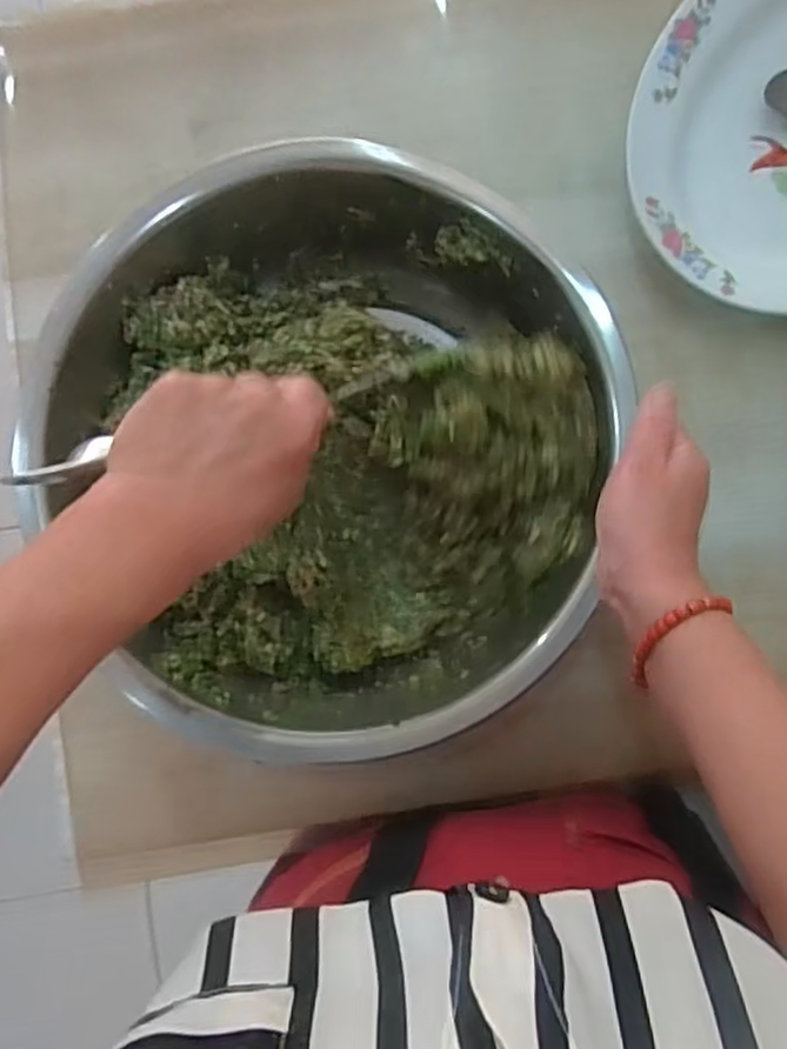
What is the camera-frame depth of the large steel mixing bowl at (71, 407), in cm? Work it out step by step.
Edges: (9, 451), (620, 447)
Real size across the view ~ 38.0 cm
Size in the image = sqrt((620 - 9)**2 + (451 - 447)**2) = 611 px
Focal length ~ 780 px
Depth = focal length * real size / size in the image = 780 * 38.0 / 611 = 48.5 cm
